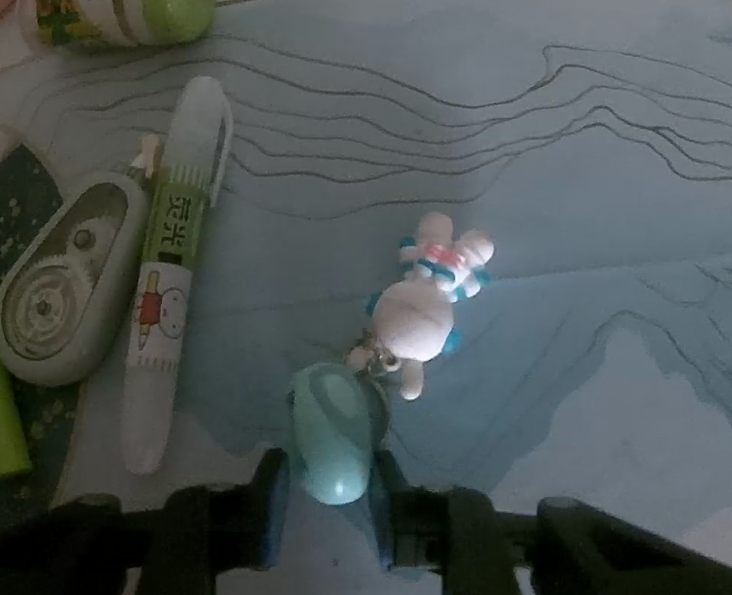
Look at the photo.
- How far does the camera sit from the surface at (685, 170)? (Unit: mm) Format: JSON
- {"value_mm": 191}
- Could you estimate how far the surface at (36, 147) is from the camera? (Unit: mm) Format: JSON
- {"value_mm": 210}
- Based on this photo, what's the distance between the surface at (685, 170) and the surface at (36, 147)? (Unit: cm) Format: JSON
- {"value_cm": 26.7}
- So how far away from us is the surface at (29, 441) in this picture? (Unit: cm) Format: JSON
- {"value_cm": 17.4}
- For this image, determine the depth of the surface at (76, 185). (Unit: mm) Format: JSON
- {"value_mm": 202}
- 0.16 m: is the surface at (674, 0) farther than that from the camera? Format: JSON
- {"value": true}
